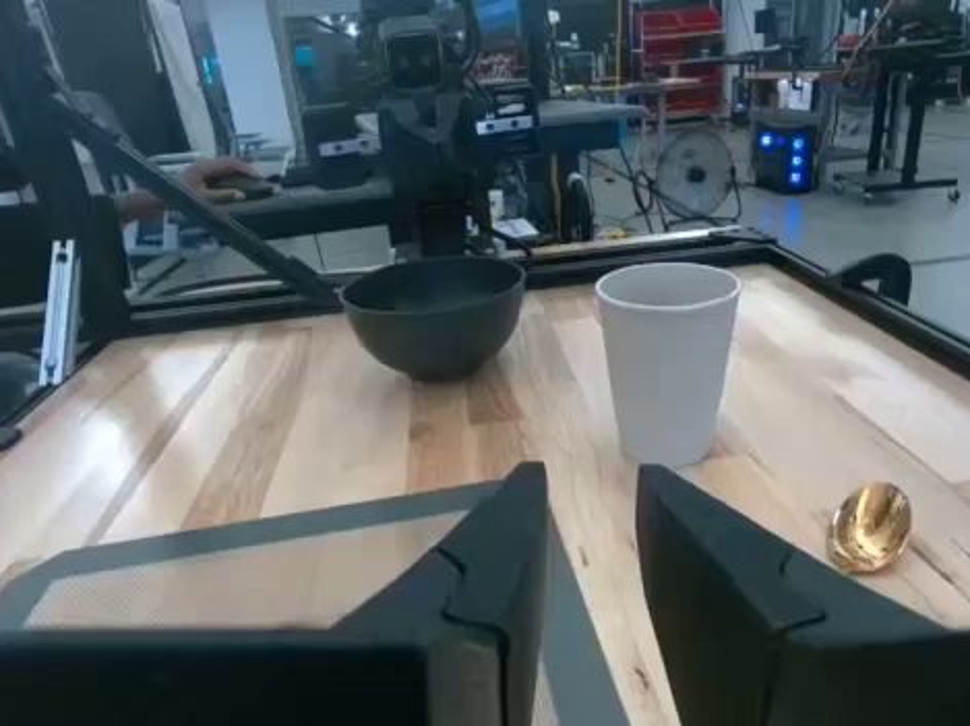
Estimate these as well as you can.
The width of the black bowl is 129mm.
